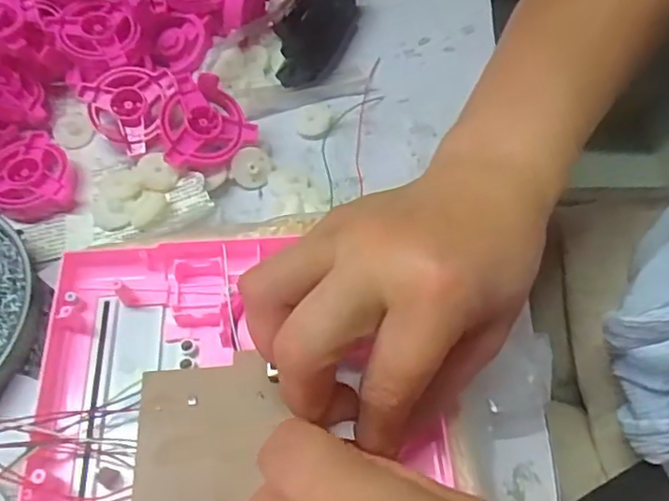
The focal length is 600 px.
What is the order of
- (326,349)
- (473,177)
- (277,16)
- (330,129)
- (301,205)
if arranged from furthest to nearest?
(277,16)
(330,129)
(301,205)
(473,177)
(326,349)

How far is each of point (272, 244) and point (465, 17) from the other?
0.25 meters

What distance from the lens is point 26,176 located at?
33.9cm

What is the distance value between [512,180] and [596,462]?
0.18 meters

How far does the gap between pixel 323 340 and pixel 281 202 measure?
15.9 centimetres

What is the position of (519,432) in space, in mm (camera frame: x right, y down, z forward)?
(85, 83, 277)

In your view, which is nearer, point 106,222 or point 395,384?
point 395,384

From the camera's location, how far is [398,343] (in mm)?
197

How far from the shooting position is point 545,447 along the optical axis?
273mm

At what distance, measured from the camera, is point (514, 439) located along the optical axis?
27.5 centimetres

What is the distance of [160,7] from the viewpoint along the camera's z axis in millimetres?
395

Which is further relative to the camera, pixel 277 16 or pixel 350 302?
pixel 277 16

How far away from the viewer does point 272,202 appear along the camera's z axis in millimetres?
340

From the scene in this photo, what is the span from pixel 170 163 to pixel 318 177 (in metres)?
0.09

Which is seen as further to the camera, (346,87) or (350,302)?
(346,87)

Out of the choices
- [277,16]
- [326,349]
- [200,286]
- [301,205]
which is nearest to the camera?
[326,349]

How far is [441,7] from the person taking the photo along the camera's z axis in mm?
437

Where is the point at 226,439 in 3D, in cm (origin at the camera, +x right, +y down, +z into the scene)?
(-4.3, 7.6, 24.3)

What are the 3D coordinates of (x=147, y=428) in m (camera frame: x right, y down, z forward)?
(-0.075, 0.071, 0.242)

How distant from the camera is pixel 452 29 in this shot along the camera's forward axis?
16.68 inches

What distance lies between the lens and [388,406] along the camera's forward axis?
0.20 m

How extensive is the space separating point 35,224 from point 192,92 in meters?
0.12

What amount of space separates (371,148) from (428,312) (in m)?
0.19
